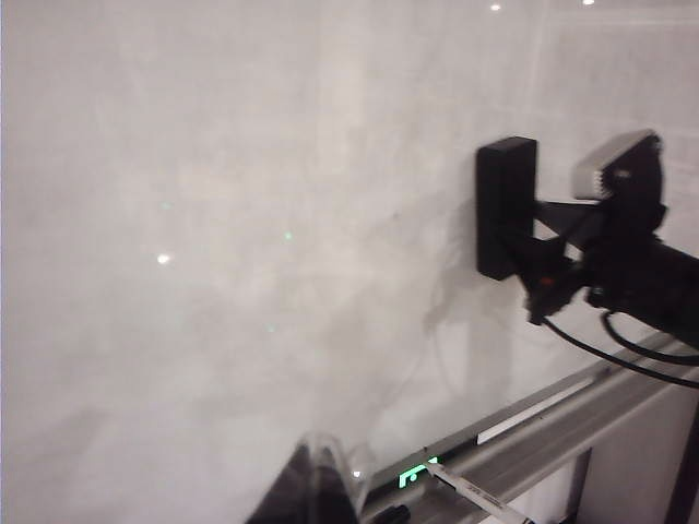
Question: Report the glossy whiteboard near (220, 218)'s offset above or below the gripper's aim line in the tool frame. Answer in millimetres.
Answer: 50 millimetres down

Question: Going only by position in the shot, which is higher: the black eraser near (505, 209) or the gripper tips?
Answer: the black eraser near (505, 209)

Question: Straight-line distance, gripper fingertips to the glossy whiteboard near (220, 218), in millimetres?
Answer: 246 millimetres

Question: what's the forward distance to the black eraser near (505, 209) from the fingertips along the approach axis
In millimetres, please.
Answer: 337 millimetres

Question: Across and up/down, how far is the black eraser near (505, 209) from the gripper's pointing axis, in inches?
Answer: 5.2 inches to the right / 3.5 inches down

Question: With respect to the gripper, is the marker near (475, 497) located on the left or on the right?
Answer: right

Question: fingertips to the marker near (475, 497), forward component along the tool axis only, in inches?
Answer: 9.6 inches

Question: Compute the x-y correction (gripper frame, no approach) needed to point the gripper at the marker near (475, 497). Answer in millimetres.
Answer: 118 millimetres to the right / 345 millimetres down

